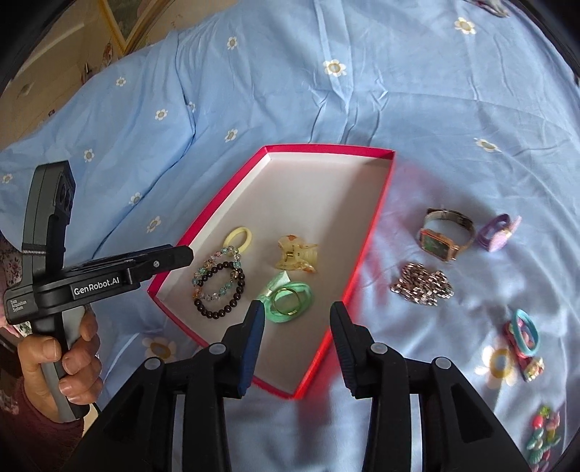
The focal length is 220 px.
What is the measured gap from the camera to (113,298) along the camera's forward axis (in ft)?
0.93

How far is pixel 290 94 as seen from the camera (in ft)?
1.37

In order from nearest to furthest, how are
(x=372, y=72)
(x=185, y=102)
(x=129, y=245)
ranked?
1. (x=372, y=72)
2. (x=129, y=245)
3. (x=185, y=102)

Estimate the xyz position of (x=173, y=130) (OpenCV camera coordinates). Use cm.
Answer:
(-41.3, -40.5, 60.1)

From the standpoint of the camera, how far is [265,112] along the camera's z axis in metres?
0.47

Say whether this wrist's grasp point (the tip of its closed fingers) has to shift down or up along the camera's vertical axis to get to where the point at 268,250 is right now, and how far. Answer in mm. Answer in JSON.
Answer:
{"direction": "up", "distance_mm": 35}

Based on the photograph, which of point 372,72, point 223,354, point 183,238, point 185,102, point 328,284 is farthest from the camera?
point 185,102

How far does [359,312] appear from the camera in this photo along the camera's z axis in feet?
0.55

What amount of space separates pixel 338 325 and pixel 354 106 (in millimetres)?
431

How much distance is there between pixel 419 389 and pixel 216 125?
2.421 ft

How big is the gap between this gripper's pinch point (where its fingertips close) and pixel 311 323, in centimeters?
5.3

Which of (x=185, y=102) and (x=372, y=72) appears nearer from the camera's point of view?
(x=372, y=72)

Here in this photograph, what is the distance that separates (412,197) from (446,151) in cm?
11.0

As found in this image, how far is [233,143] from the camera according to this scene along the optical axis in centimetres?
49.5

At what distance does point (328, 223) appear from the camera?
0.778 ft

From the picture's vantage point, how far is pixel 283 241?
0.653 feet

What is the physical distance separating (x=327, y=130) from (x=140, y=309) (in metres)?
0.44

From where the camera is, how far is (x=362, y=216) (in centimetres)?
22.7

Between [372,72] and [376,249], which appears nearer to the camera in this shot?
[376,249]

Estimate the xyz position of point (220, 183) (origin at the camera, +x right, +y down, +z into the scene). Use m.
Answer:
(-0.140, -0.122, 0.392)

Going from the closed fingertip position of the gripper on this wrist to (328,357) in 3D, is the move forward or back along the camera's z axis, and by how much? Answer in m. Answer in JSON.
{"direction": "forward", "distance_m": 0.020}

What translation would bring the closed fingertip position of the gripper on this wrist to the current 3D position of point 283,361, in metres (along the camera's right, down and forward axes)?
(-0.010, 0.052, 0.032)

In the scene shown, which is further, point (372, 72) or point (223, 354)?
point (372, 72)

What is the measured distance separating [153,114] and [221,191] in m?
0.63

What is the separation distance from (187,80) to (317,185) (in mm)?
715

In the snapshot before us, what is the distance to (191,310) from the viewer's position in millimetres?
219

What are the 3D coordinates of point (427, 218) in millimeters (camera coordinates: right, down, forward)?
(135, -31, 198)
